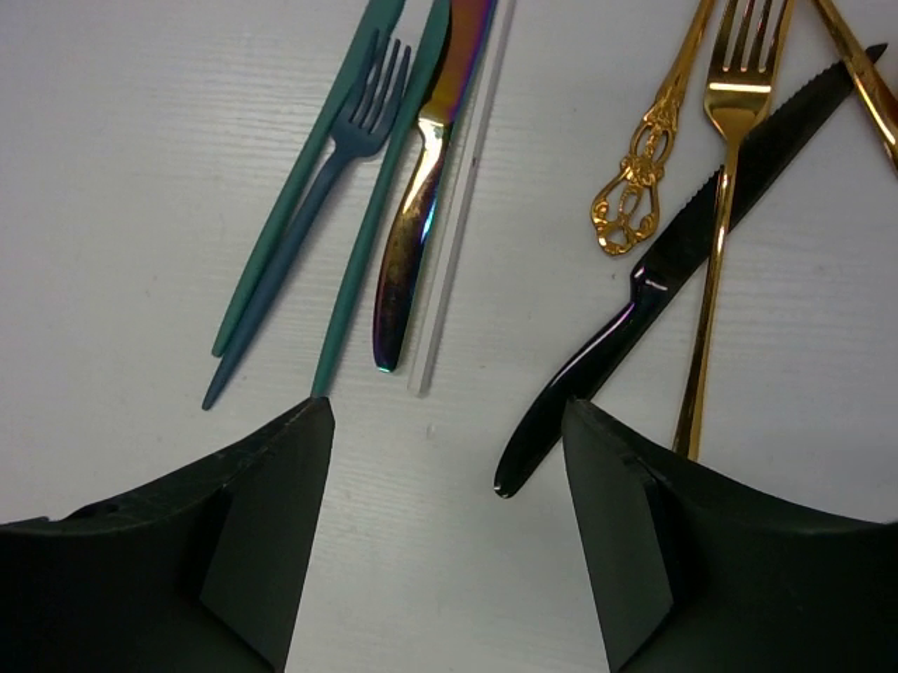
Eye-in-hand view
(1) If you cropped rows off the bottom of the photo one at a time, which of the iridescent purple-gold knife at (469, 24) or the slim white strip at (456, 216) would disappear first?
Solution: The slim white strip.
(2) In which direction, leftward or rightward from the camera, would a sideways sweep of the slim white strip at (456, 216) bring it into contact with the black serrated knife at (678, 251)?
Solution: Rightward.
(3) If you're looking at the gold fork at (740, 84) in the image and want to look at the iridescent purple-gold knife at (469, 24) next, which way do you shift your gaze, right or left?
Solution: Left.
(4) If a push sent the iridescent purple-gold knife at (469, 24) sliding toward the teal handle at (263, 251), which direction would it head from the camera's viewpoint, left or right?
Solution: Left.
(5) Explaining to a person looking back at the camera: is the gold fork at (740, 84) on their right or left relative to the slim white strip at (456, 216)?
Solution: Left.
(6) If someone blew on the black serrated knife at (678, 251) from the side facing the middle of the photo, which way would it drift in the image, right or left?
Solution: Right.
